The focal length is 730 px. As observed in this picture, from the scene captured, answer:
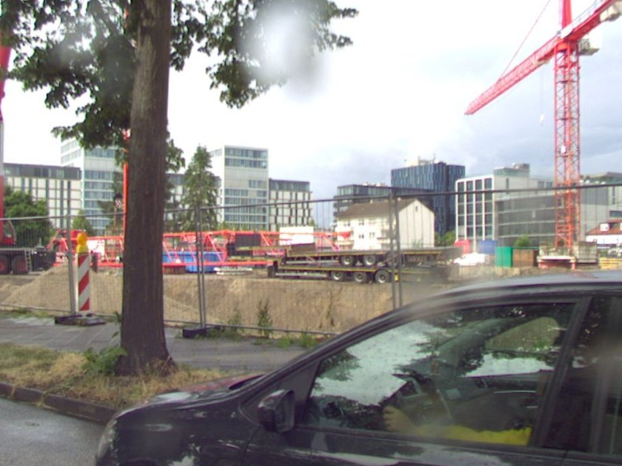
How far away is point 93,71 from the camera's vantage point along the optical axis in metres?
9.38

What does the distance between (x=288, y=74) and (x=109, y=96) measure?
7.49 feet

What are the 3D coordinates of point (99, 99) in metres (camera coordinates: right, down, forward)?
(-2.83, -1.72, 9.42)

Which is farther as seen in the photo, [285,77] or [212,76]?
[212,76]

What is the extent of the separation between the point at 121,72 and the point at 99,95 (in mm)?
610

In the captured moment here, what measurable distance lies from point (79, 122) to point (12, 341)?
3.55 metres

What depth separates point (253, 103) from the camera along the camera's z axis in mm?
9286

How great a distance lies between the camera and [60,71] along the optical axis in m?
8.71

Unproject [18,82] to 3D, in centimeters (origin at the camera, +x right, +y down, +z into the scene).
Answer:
(-349, -174, 833)

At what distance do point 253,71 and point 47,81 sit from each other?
2568 millimetres

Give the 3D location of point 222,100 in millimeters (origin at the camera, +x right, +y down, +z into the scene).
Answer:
(-1247, -1755, 9825)

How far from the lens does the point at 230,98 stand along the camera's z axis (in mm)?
9794

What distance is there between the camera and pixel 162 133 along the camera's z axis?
23.7ft

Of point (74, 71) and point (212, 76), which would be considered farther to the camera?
point (212, 76)

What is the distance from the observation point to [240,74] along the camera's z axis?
9289 mm

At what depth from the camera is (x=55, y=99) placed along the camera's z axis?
8676 mm

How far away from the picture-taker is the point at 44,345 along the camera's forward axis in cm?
946

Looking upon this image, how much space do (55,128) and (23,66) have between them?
115 cm

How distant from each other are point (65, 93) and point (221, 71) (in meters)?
2.11

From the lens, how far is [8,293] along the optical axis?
40257mm
